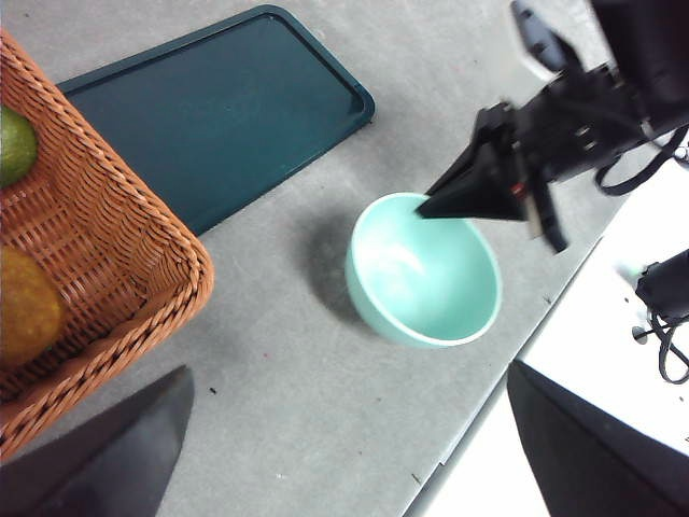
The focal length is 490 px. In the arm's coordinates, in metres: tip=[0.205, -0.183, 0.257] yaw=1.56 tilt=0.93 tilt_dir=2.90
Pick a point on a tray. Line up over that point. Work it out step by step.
Tray: at (216, 112)
Going straight down, the gripper lands at: (251, 484)
Offset right in the image ≈ -0.062 m
Offset up in the image ≈ 0.294 m
Image right, in the arm's axes = (cos(yaw), sin(yaw)) = (cos(1.56), sin(1.56)) = (0.011, 1.000)
Image up, in the arm's axes = (-sin(yaw), cos(yaw)) = (-1.000, 0.011)
Move = offset right × image right + offset up × image up = -0.062 × (0.011, 1.000) + 0.294 × (-1.000, 0.011) = (-0.295, -0.059) m
New position = tip + move = (0.205, -0.183) + (-0.295, -0.059) = (-0.090, -0.242) m
Distance to move = √((-0.295)² + (-0.059)²) = 0.301 m
Lined up before moving (within 0.02 m)? 0.301 ≥ 0.02, so no
